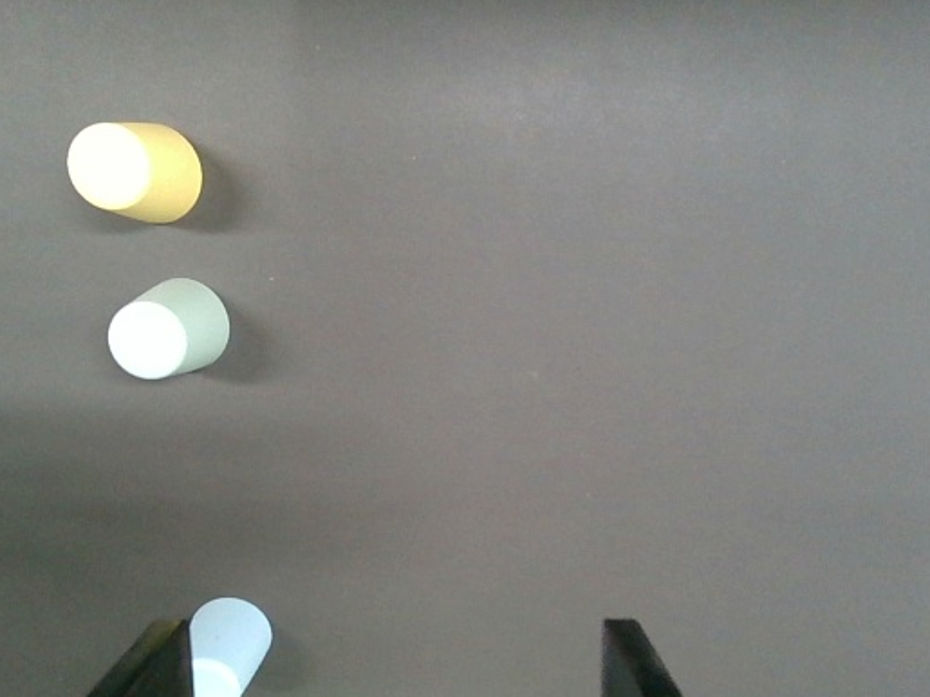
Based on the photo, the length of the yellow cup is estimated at 101 millimeters.
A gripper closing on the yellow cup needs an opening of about 64 millimeters.
